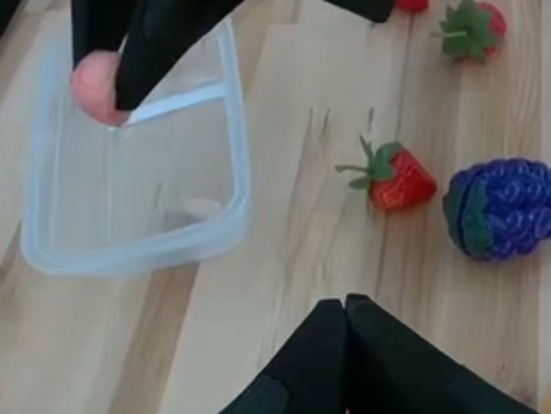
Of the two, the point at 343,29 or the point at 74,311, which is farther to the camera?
the point at 343,29

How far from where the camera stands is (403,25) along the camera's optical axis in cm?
37.0

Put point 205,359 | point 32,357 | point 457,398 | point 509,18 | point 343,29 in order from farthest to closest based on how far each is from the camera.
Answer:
1. point 343,29
2. point 509,18
3. point 32,357
4. point 205,359
5. point 457,398

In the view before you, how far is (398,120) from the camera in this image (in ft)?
1.101

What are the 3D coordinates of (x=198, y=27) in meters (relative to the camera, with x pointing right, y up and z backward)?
(-0.030, 0.071, -0.231)

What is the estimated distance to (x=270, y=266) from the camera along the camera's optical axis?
0.310 metres

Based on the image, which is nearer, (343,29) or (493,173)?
(493,173)

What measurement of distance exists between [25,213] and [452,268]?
0.219 meters

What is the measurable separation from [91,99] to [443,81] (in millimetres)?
205

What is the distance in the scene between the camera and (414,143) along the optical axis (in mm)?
325

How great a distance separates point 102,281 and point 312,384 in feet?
0.923

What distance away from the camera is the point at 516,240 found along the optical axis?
25.0cm

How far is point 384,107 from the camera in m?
0.342

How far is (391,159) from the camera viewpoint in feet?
0.955

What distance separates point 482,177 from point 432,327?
0.075 m

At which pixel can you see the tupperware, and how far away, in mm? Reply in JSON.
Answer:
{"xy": [143, 179], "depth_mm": 359}

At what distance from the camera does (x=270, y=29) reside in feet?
1.305

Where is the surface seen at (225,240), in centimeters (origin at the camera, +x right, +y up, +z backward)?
(-2.7, -1.8, -31.9)
